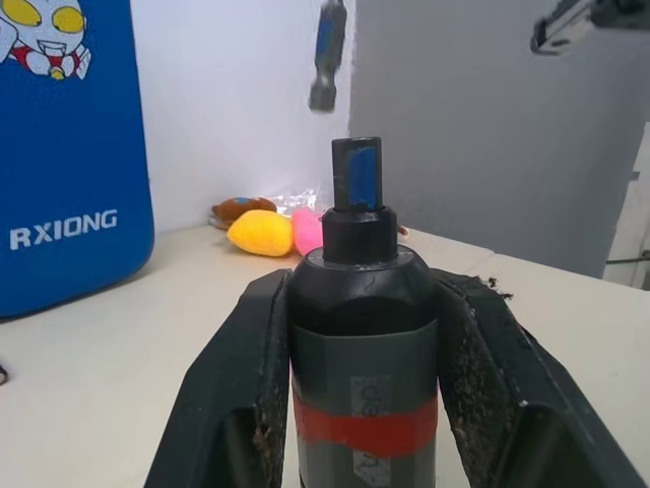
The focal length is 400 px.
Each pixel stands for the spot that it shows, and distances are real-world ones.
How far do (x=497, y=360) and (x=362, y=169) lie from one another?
0.137 ft

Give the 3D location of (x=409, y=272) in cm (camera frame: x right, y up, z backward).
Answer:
(1.7, -0.5, -8.1)

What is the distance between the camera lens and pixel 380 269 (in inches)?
3.12

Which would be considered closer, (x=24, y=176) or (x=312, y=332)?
(x=312, y=332)

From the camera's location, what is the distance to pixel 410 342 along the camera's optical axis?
79mm

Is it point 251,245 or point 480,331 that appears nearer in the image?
point 480,331

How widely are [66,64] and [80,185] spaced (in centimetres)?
10.3

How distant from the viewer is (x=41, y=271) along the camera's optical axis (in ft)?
1.150

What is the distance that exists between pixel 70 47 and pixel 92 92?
0.038 metres

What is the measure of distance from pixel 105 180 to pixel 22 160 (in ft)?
0.224

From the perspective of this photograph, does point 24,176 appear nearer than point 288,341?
No

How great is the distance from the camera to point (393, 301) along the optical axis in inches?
3.02

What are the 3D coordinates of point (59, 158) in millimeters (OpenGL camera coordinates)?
(-229, 79, -347)

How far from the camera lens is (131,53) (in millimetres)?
382

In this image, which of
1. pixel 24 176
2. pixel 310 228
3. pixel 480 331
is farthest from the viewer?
pixel 310 228

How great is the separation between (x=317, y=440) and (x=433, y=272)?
0.045m

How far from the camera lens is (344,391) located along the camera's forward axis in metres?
0.081

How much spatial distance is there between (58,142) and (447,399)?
38.3 cm

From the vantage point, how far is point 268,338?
0.232 ft

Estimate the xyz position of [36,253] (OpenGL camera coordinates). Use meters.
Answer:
(-0.248, -0.004, -0.345)

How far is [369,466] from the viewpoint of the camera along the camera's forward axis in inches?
3.34

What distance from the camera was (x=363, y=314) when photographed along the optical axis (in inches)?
3.01

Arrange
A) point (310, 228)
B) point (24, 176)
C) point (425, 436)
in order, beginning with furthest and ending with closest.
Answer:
point (310, 228) → point (24, 176) → point (425, 436)
